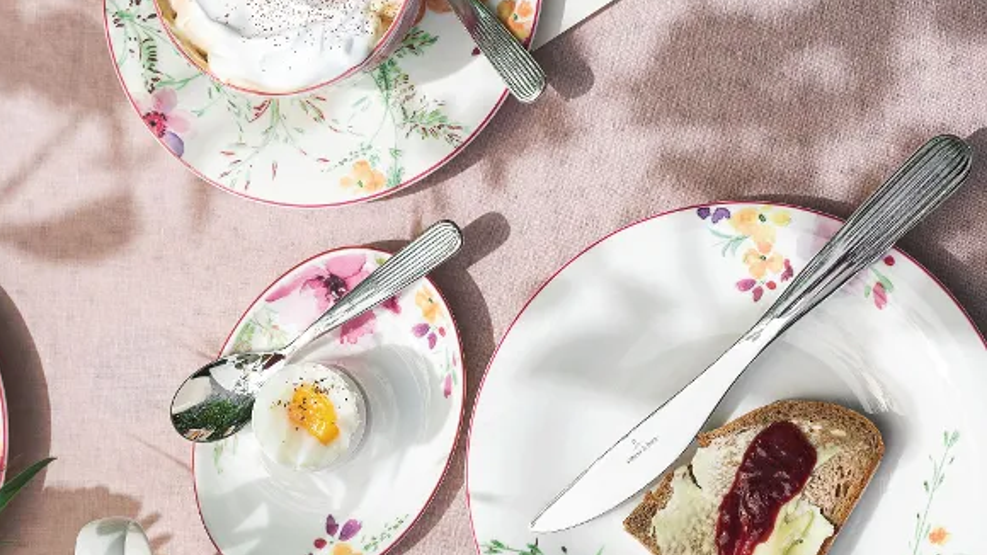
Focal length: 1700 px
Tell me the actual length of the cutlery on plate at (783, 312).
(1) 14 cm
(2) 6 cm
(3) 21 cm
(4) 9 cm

3

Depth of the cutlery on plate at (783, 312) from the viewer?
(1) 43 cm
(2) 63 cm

2

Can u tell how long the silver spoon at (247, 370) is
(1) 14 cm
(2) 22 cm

1

